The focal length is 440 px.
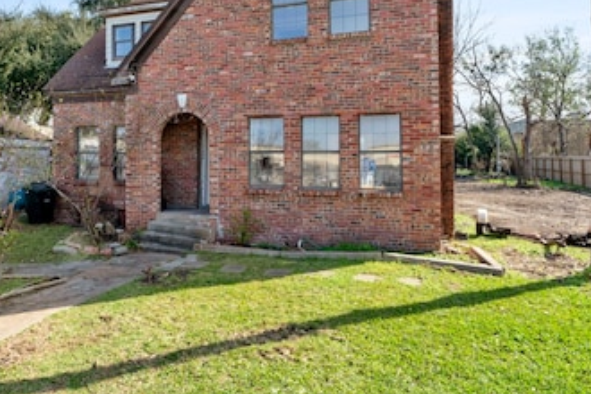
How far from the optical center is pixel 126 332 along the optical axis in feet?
16.9

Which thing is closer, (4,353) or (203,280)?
(4,353)

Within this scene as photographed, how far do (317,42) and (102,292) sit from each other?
22.2 ft

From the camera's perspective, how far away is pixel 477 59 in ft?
106

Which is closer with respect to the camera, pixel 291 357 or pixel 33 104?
pixel 291 357

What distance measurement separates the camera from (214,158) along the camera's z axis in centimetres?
1026

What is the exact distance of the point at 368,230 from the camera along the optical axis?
10031mm

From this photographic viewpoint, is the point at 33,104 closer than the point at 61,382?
No

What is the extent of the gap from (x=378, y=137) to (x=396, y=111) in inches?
24.4

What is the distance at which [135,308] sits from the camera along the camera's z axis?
5.96 metres

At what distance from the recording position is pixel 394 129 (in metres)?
9.80

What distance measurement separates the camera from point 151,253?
9.74 m

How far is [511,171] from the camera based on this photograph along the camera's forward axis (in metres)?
39.6

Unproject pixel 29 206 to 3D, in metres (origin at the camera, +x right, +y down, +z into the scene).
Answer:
(-8.48, 0.36, 12.75)

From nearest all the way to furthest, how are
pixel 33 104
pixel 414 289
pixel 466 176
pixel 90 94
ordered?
pixel 414 289 → pixel 90 94 → pixel 33 104 → pixel 466 176

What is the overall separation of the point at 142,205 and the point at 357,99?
18.7 ft

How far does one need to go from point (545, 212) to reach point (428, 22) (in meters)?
10.8

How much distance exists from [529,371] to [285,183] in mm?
6013

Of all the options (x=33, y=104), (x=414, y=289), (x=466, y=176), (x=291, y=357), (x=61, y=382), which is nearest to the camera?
(x=61, y=382)

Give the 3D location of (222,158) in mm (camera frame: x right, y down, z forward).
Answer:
(-1759, -928, 10218)

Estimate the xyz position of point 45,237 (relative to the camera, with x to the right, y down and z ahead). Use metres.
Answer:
(-6.77, 1.12, 11.00)

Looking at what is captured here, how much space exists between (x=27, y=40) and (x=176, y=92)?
60.6 ft

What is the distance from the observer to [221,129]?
10.1 m
